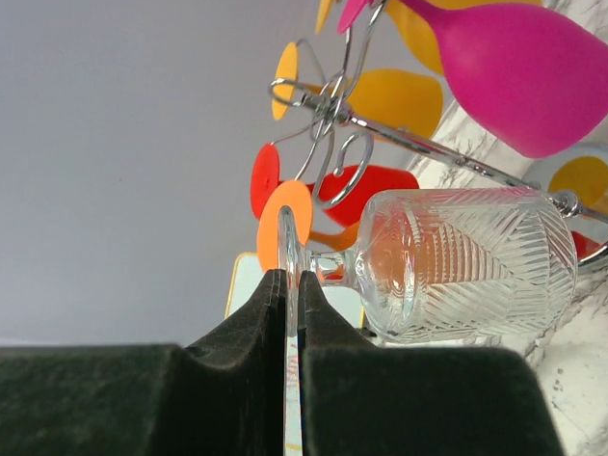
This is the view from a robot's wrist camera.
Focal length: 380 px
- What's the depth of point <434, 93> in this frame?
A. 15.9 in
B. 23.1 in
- A. 15.9 in
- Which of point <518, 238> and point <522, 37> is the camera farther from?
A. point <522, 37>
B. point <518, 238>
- A. point <522, 37>
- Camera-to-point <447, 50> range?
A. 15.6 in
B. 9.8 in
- B. 9.8 in
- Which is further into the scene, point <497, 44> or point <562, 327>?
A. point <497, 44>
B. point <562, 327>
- B. point <562, 327>
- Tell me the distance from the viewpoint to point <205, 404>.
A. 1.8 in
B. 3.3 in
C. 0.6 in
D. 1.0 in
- A. 1.8 in
